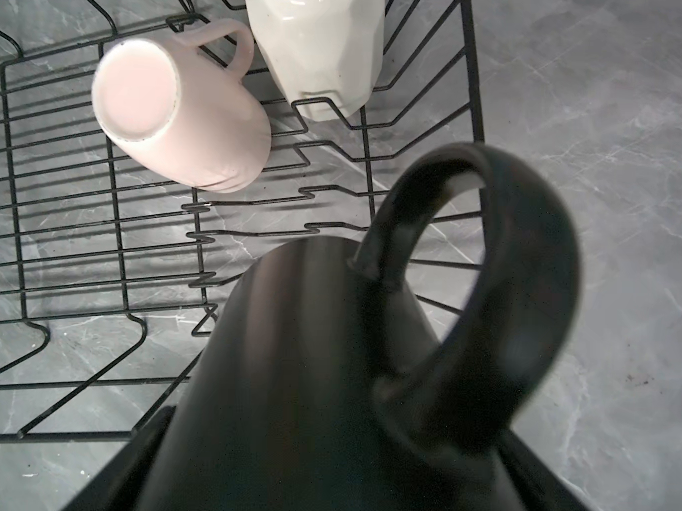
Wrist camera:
What is the distance between the camera and the point at <626, 418>, in inches? Format: JSON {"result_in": 11.0}
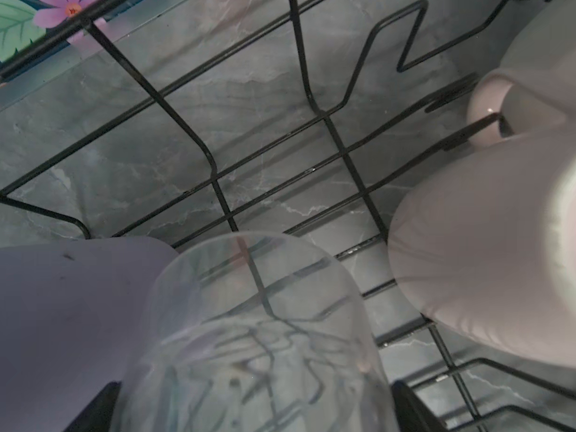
What is the distance between the camera and the point at <470, 268>, in inches? Format: JSON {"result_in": 4.1}
